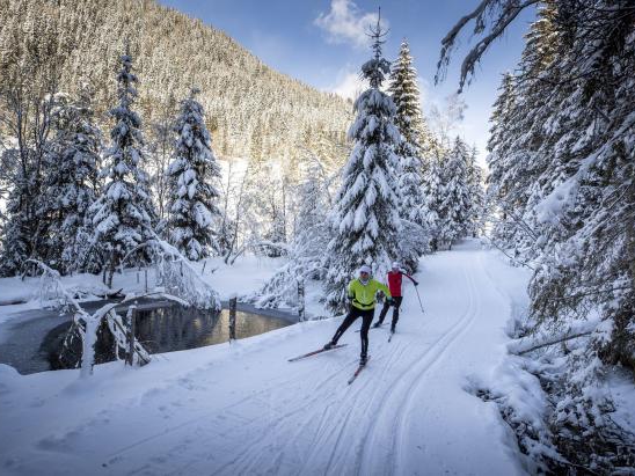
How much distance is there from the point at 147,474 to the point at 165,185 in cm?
2649

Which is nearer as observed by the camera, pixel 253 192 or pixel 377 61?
pixel 377 61

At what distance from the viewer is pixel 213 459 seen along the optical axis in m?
4.06

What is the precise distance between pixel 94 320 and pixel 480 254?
38.5m

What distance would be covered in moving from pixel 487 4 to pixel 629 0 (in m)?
1.49

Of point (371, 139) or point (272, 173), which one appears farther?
point (272, 173)

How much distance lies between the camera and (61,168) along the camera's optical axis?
21.8 m

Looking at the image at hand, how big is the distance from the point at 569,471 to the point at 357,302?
14.5 ft

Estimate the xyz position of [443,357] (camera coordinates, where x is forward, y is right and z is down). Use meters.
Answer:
(8.33, 3.03, 2.89)

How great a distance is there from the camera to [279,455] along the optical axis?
166 inches

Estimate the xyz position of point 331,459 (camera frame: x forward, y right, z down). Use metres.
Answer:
(4.26, 0.17, 2.78)

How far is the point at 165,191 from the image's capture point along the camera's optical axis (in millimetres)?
29549

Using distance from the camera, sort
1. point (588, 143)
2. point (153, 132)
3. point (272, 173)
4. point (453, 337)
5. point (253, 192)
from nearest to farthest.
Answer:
point (588, 143) → point (453, 337) → point (153, 132) → point (253, 192) → point (272, 173)

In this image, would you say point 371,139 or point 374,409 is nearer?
point 374,409

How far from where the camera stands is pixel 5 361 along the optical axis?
425 inches

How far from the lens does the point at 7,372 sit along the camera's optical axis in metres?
6.11

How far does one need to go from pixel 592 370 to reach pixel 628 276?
1.66m

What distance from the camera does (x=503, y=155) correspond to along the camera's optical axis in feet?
60.6

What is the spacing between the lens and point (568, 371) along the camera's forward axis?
5843 mm

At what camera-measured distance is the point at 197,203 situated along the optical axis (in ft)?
79.7

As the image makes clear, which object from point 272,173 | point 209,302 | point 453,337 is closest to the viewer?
point 209,302

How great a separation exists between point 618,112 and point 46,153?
2623 cm

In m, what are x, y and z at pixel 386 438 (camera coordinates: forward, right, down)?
(4.81, 0.96, 2.82)
